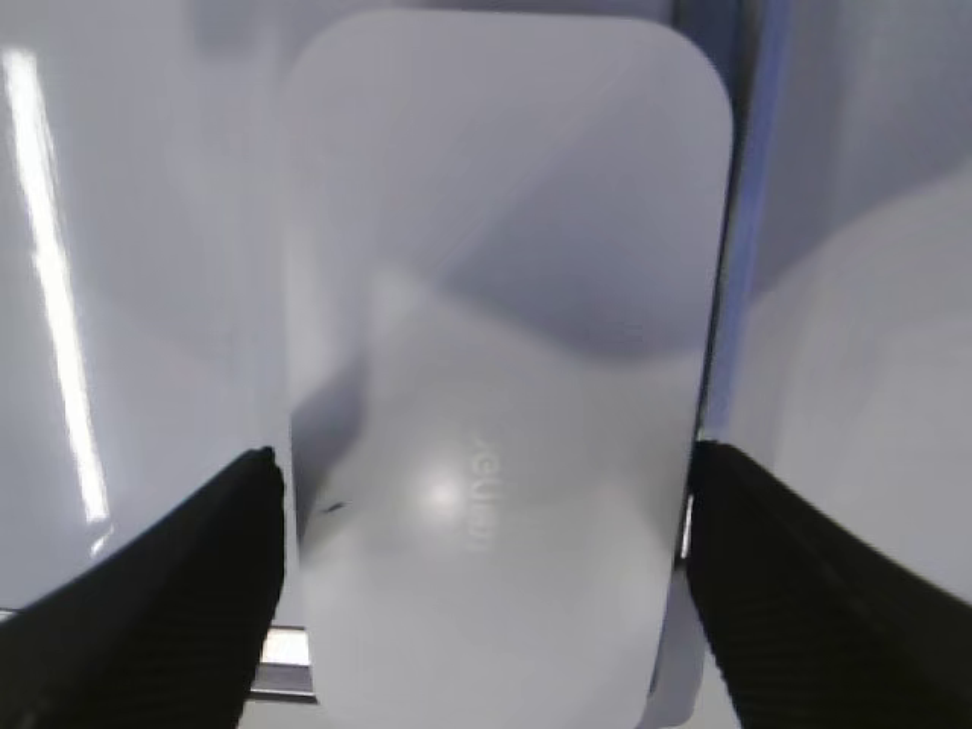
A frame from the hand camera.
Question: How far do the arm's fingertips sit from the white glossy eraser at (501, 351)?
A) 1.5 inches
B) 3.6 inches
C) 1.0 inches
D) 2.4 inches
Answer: C

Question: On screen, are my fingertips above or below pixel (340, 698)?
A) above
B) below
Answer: A

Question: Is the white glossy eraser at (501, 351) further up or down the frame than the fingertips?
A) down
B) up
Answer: B

